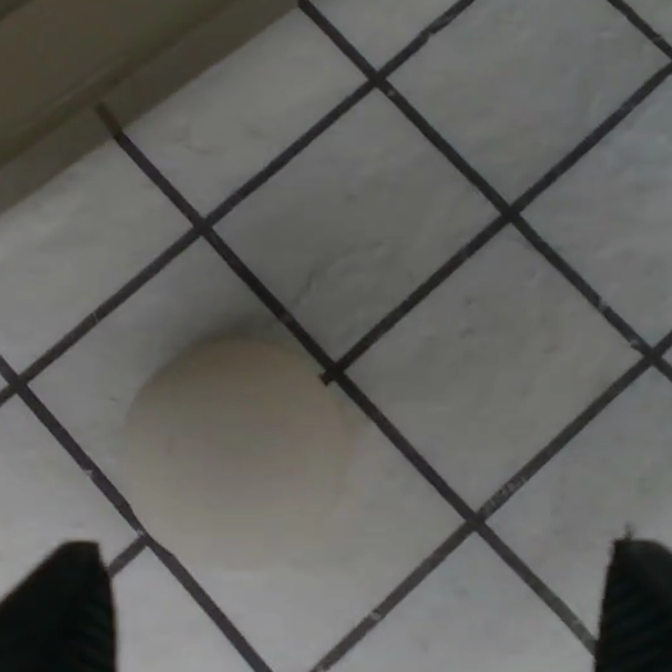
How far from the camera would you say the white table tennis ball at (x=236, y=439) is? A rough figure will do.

Approximately 22 cm.

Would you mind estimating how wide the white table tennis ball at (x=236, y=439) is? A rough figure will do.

Best guess: 4 cm.

